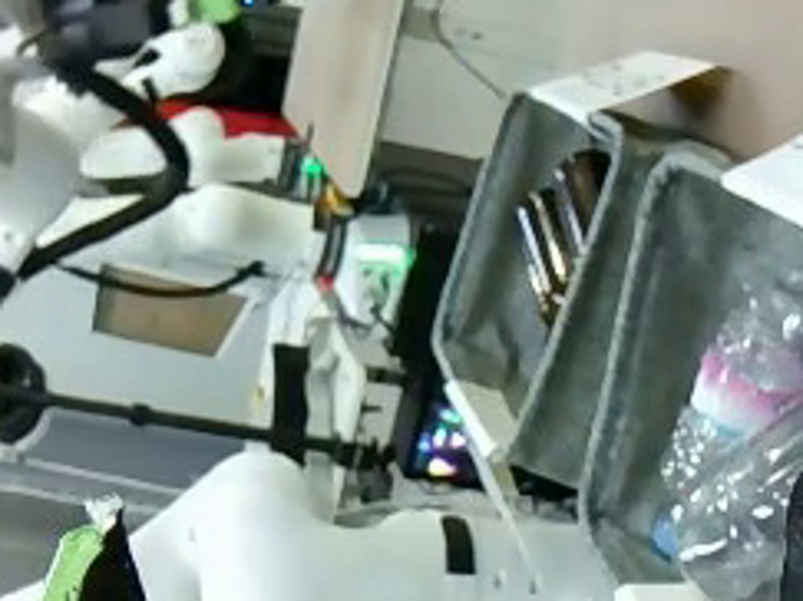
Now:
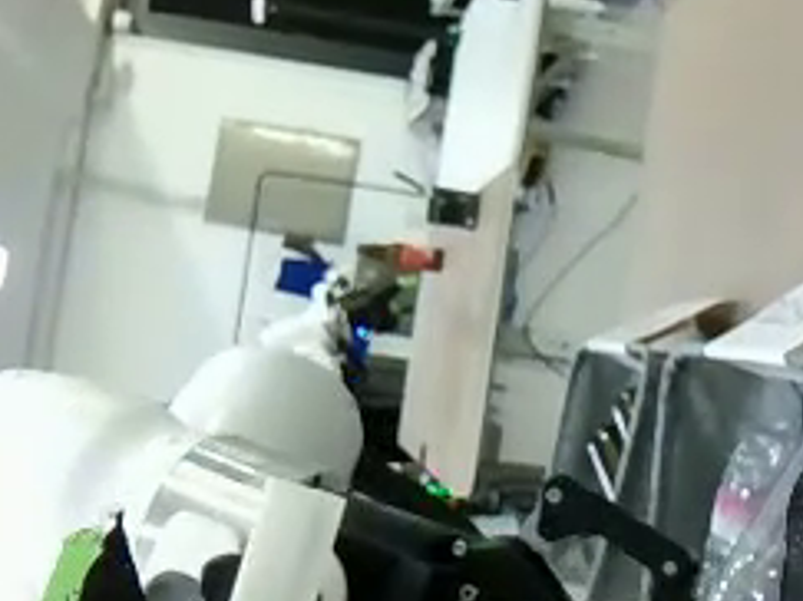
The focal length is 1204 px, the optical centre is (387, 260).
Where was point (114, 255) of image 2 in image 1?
out of view
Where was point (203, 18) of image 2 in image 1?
out of view
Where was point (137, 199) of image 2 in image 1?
out of view
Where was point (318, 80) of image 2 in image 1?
out of view
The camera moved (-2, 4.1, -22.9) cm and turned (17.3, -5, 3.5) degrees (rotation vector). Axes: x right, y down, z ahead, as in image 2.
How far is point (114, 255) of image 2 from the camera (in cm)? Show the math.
Same point in image 1: out of view, so can't triangulate
Depth ≈ 481.6 cm
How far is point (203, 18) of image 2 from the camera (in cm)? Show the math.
Same point in image 1: out of view, so can't triangulate
Depth ≈ 474.7 cm
